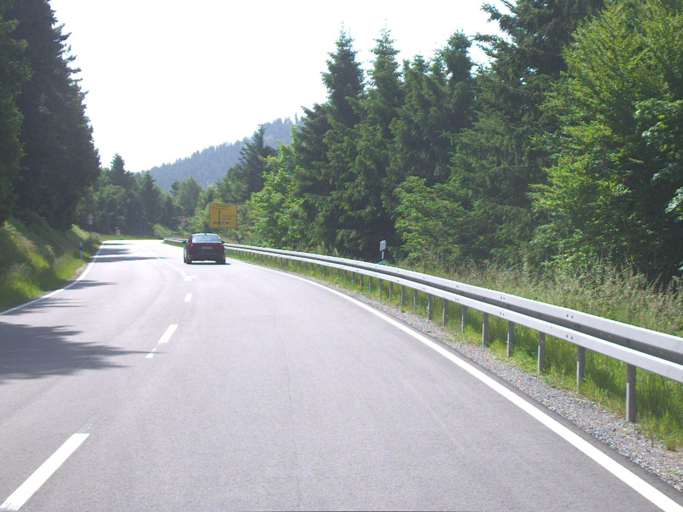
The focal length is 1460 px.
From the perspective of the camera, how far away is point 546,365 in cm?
1649

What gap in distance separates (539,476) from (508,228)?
39.9m

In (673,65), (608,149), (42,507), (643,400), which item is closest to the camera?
(42,507)

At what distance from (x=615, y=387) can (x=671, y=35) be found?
20.3 meters

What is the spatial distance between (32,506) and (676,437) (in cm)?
466

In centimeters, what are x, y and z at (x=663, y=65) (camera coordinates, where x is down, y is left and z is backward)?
(-410, -698, -3167)

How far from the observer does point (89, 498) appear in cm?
843

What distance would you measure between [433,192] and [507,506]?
62091 mm

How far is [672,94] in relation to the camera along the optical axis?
103 feet

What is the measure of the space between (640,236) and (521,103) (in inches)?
307

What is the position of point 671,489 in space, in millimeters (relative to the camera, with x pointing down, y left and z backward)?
(1382, -1962, -8698)

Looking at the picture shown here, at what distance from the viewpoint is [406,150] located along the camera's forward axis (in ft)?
237

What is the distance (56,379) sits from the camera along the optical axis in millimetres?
15247

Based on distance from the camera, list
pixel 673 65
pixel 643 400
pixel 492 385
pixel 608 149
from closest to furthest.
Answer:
pixel 643 400 → pixel 492 385 → pixel 673 65 → pixel 608 149

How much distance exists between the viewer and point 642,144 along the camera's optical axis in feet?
108

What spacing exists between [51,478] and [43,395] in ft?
15.3

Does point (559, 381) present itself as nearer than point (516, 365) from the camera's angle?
Yes

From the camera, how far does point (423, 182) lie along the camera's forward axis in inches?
2607

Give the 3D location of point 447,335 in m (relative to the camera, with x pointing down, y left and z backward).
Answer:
(1.17, -1.57, -21.69)

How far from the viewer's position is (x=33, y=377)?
15.5 m

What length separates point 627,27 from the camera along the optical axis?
31647mm

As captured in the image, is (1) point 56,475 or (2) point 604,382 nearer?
(1) point 56,475

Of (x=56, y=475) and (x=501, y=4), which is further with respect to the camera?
(x=501, y=4)
